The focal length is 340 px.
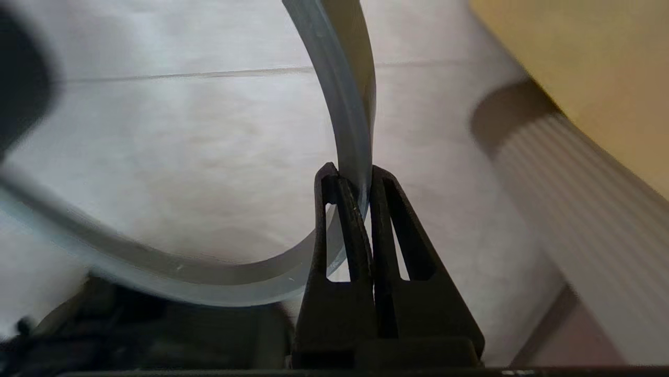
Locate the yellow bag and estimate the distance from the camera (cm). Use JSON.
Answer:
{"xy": [585, 53], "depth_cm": 28.4}

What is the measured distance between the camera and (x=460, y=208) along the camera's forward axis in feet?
2.050

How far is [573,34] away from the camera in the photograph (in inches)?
11.21

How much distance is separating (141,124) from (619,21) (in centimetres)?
52.8

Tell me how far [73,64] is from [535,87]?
578mm

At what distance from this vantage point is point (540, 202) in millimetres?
356

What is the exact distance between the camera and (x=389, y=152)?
1.744 feet

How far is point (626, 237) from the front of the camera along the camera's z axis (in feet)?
0.889

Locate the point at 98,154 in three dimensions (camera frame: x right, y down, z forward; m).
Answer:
(-0.346, -0.051, 0.489)

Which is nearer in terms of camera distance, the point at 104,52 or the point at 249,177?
the point at 104,52

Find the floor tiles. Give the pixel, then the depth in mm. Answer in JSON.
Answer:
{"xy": [183, 131], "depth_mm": 478}

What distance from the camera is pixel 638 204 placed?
0.900ft

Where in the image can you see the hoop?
(345, 94)

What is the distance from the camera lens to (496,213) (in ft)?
2.114

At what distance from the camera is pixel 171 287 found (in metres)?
0.197

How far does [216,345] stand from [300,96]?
40.9cm

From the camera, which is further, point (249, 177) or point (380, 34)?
point (249, 177)

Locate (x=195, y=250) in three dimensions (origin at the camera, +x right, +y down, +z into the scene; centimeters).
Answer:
(-26.4, 11.7, 63.7)

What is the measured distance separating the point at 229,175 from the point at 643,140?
19.36 inches

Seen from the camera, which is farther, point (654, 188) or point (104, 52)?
point (104, 52)
